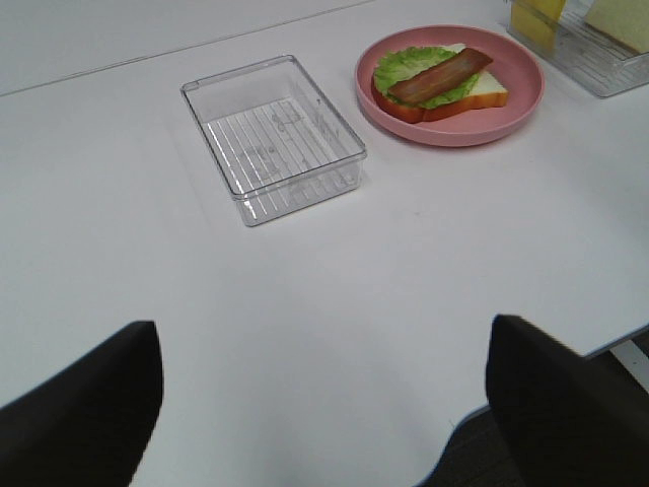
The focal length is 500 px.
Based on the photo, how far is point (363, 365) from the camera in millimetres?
377

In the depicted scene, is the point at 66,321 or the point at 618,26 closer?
the point at 66,321

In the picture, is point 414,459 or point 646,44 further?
point 646,44

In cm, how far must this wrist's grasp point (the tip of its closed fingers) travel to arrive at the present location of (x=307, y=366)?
26.9

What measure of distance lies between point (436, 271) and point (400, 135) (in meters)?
0.171

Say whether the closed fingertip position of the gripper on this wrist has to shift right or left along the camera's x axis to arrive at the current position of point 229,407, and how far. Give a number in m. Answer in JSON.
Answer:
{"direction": "left", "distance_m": 0.067}

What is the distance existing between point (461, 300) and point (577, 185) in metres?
0.186

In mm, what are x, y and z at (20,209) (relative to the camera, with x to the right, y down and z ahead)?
(-298, -12, 498)

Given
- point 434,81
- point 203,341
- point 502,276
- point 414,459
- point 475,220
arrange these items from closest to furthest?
point 414,459
point 203,341
point 502,276
point 475,220
point 434,81

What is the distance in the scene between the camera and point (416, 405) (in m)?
0.357

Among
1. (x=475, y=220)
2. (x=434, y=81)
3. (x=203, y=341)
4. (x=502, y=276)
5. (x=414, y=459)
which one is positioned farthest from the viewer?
(x=434, y=81)

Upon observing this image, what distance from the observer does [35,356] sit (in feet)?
1.290

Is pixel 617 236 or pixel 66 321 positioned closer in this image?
pixel 66 321

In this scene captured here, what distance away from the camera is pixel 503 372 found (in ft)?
0.367

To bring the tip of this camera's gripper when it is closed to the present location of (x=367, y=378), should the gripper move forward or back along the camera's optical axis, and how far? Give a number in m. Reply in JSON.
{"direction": "forward", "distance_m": 0.250}

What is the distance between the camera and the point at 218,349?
0.391 meters

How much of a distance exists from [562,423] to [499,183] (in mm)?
435

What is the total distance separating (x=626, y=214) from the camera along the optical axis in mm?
464

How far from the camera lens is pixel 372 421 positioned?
35.1cm

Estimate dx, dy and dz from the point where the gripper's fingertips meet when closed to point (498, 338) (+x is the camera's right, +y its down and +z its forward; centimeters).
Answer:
(4.0, -0.5, -0.7)

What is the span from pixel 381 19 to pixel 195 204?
405mm

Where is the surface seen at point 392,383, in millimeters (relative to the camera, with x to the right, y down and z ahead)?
(52, 119, 368)

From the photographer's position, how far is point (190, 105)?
20.65 inches

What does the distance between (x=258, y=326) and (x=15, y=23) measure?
647 mm

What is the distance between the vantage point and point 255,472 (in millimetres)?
333

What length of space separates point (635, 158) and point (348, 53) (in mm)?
357

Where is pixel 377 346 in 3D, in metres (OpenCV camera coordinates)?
(0.043, 0.097, 0.387)
